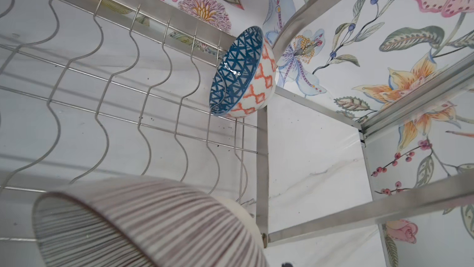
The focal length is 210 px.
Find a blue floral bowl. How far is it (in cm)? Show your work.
Location: (242, 89)
Opposite edges: (236, 117), (257, 26)
Size in the image = sqrt((257 - 236)^2 + (117 - 26)^2) = 93 px
Actual size ≈ 11.0 cm
Depth = focal length * actual size / size in the image = 210 * 11.0 / 93 = 24.8 cm
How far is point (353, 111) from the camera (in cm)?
55.2
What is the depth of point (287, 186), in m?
0.352
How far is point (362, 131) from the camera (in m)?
0.578
